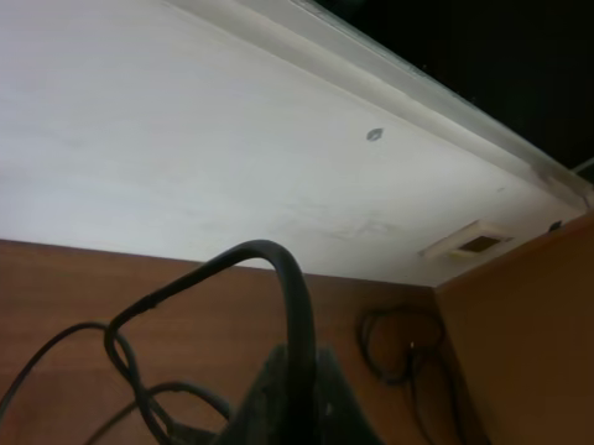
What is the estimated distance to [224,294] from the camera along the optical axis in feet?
2.01

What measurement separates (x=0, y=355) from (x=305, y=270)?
44.4 cm

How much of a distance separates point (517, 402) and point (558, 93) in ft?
1.99

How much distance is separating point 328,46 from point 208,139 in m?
0.14

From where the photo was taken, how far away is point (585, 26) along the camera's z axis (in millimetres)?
464

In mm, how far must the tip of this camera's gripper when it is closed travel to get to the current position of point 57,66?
297

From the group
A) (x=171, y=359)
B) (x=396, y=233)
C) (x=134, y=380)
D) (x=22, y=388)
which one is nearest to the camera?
(x=22, y=388)

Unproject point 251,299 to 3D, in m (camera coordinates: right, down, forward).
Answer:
(-0.071, 0.122, 0.636)

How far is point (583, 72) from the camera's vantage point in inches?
20.55

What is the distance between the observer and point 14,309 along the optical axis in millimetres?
444

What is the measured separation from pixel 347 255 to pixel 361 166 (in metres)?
0.26

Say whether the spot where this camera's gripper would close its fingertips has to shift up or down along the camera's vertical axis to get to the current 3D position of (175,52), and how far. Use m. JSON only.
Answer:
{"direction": "up", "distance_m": 0.158}

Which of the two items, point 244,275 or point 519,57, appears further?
point 244,275

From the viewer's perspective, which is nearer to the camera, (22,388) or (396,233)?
(22,388)

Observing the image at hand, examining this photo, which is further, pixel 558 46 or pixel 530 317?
pixel 530 317

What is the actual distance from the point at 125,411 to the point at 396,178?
1.377 ft

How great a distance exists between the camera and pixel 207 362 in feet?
1.78

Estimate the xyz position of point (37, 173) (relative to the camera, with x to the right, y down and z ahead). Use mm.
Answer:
(-244, -46, 384)

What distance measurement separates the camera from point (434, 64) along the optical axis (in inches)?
17.90

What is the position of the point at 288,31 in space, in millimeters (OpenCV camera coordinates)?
(-6, -148, 311)

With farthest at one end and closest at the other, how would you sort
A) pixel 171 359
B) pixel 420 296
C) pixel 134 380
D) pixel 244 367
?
pixel 420 296
pixel 244 367
pixel 171 359
pixel 134 380

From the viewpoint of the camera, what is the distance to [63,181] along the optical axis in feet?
1.31

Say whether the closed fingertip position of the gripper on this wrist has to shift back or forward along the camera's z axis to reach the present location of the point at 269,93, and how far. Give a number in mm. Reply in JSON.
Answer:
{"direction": "forward", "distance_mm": 250}

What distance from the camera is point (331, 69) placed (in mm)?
344

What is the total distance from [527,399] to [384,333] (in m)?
0.32

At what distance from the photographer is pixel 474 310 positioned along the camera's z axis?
0.90 meters

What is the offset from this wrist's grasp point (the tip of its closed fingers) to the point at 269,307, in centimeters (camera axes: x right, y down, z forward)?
(-4.7, 10.3, 55.6)
